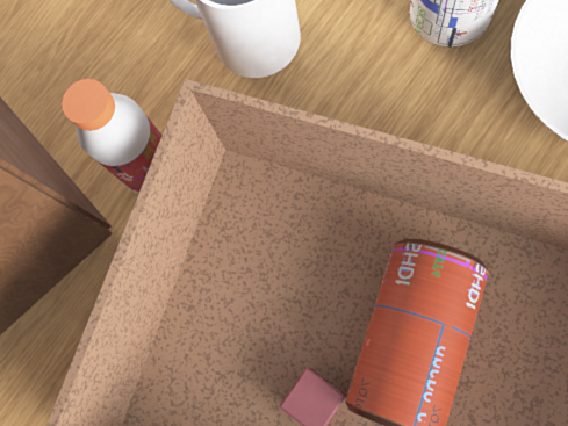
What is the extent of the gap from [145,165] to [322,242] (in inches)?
5.76

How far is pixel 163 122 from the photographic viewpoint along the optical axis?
0.545m

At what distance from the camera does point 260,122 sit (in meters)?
0.434

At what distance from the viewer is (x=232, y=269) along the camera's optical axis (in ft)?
1.656

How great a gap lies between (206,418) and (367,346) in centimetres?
13.8

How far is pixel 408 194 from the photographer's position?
48.0 centimetres

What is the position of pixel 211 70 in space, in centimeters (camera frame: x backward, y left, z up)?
(-55.2, 6.2, 12.2)

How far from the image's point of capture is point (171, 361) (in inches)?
19.40

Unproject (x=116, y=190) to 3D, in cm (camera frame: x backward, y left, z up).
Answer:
(-53.5, 13.9, 1.8)

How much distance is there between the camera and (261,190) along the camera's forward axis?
1.699 feet

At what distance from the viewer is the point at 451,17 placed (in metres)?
0.487

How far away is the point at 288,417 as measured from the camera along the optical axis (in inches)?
18.66

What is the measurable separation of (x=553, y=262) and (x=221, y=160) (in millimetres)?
265

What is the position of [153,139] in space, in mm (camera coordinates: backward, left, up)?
(-462, 94, 53)

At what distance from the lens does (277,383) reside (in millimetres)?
481
